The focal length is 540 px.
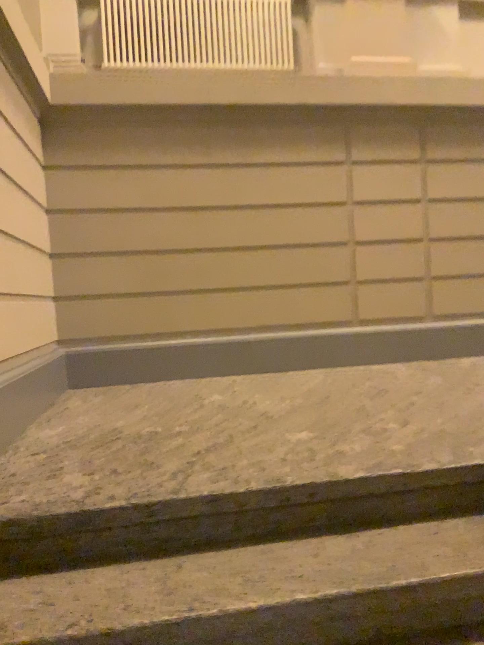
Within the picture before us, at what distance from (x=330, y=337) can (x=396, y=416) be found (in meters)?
1.80

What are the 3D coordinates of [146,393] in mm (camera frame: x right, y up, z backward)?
(-564, -462, -3201)

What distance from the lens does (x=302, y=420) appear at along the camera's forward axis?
227 centimetres

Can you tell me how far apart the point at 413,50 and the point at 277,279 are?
2.08m

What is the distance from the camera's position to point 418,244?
4.15m

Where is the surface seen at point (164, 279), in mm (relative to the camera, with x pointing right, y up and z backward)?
(-554, 257, -3865)

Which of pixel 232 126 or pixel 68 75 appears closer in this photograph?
pixel 68 75

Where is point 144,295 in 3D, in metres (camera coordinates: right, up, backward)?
(-0.70, 0.15, -3.85)

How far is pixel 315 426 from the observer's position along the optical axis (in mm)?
2166

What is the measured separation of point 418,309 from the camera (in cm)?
417

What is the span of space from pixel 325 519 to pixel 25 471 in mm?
1003

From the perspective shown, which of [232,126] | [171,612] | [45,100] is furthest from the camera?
[232,126]

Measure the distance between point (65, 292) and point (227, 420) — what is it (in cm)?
192

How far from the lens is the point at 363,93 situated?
398 cm

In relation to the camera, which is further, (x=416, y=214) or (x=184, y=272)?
(x=416, y=214)

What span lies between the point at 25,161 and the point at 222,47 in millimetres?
2045

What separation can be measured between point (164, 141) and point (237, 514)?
9.70 ft

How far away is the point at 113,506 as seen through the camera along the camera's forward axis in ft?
4.95

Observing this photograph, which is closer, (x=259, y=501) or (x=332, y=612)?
(x=332, y=612)

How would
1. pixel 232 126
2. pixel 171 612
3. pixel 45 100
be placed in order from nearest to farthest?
pixel 171 612
pixel 45 100
pixel 232 126

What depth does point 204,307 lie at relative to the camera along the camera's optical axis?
3.92m

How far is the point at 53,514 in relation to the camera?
149 centimetres

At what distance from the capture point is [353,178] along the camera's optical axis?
4.06 m
